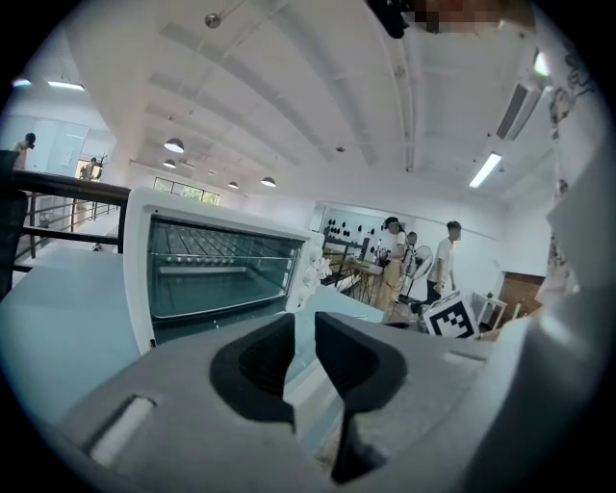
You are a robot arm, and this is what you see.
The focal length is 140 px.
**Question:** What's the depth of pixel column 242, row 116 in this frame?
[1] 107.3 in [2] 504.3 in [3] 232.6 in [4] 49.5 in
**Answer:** 1

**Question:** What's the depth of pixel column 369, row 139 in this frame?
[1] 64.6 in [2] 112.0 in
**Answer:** 2

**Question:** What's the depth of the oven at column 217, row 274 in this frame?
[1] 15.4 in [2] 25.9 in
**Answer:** 1

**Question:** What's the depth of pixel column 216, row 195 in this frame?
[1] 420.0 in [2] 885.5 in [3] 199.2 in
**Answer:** 3

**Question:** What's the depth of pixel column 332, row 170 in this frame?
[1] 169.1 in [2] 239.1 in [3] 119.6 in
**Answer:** 1

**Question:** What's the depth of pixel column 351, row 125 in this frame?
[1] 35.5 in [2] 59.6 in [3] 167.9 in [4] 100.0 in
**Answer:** 4

